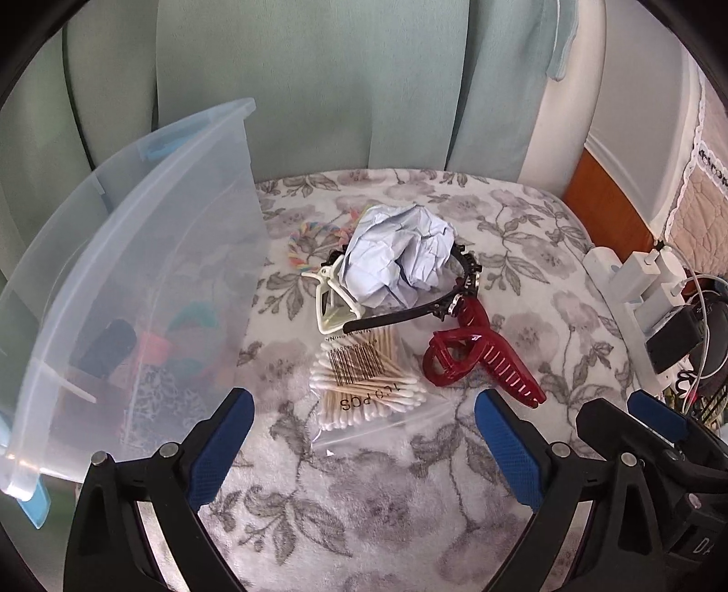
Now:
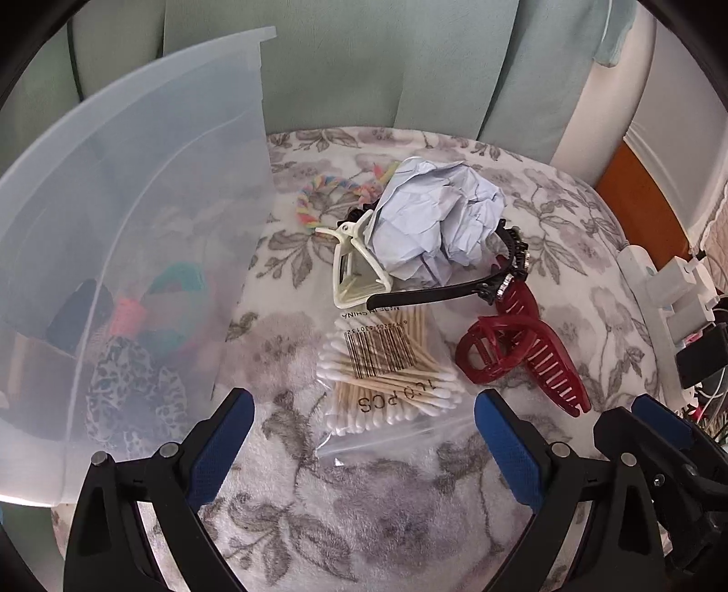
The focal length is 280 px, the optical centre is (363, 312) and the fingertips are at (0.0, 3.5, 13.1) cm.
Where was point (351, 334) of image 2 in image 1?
[333, 352]
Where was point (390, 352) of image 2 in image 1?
[364, 364]
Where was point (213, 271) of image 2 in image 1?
[222, 309]
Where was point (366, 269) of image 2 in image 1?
[343, 302]
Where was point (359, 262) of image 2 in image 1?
[338, 296]
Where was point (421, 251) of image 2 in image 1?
[382, 285]
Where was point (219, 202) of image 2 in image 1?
[221, 249]
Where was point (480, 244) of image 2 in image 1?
[435, 271]
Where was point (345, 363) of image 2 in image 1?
[329, 375]
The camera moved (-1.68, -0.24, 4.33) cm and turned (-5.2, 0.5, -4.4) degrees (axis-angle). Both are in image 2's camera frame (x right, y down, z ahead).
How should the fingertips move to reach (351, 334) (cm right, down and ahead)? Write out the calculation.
Match in image 1: (333, 352)
Lens distortion: small
Without the rotation = (333, 352) rotated by (5.2, -0.5, 4.4) degrees = (329, 324)
Shift in x = 329 - 351 = -22 px
Pixels from centre = 329 - 363 = -34 px
Depth = (focal length × move right - pixels from centre × move ahead) / shift = (280 × (-1.68) - (-34) × 4.33) / (-22) = (-470.4 - (-147.22)) / (-22) = -323.18 / (-22) = 14.7 cm
Right of the camera = (x - centre x) × depth / focal length = (351 - 363) × 14.7 / 280 = -0.6 cm
Down from the camera = (y - centre y) × depth / focal length = (334 - 312) × 14.7 / 280 = 1.2 cm
From the fingertips = (right, down, depth) - fingertips = (-0.6, 1.2, 14.7) - (0.0, 3.5, 13.1) = (-0.6, -2.3, 1.6) cm
Is that point where the fingertips would close? no
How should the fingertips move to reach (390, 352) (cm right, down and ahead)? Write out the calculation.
Match in image 1: (364, 364)
Lens distortion: small
Without the rotation = (364, 364) rotated by (5.2, -0.5, 4.4) degrees = (359, 338)
Shift in x = 359 - 390 = -31 px
Pixels from centre = 359 - 363 = -4 px
Depth = (focal length × move right - pixels from centre × move ahead) / shift = (280 × (-1.68) - (-4) × 4.33) / (-31) = (-470.4 - (-17.32)) / (-31) = -453.08 / (-31) = 14.6 cm
Right of the camera = (x - centre x) × depth / focal length = (390 - 363) × 14.6 / 280 = 1.4 cm
Down from the camera = (y - centre y) × depth / focal length = (352 - 312) × 14.6 / 280 = 2.1 cm
From the fingertips = (right, down, depth) - fingertips = (1.4, 2.1, 14.6) - (0.0, 3.5, 13.1) = (1.4, -1.4, 1.5) cm
Is that point where the fingertips would close? no
